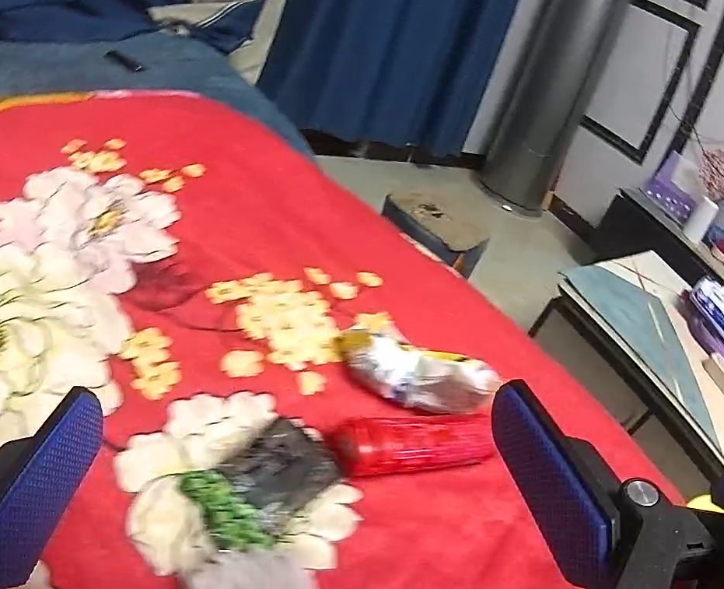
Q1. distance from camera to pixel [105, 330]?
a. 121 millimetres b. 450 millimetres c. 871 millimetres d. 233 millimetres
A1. d

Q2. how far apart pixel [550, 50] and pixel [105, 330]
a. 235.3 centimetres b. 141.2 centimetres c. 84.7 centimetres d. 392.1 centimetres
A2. a

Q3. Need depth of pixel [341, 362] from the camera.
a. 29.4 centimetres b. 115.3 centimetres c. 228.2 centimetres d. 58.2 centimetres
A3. a

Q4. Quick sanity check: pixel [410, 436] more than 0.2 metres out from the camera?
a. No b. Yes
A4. b

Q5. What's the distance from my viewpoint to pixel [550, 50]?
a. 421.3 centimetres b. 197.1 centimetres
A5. b

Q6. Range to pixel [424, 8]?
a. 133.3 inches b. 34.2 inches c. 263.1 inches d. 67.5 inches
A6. d

